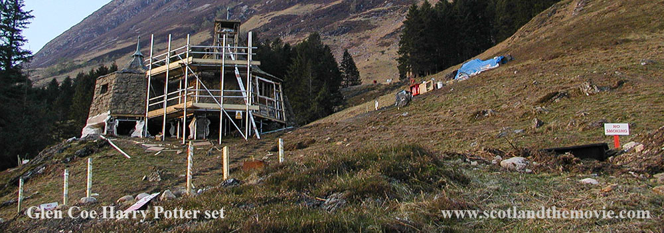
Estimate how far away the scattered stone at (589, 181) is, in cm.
733.6
